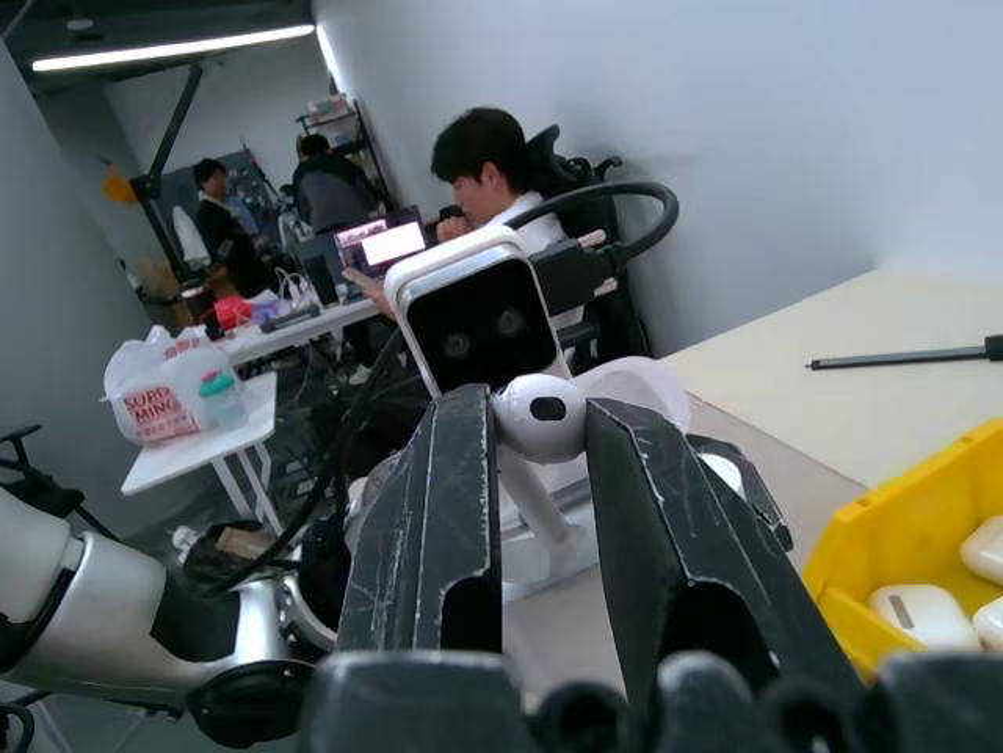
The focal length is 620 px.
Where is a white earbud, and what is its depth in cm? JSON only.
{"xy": [541, 408], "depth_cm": 10.3}
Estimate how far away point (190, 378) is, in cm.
151.5
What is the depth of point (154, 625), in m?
0.281
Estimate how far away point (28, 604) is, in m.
0.243
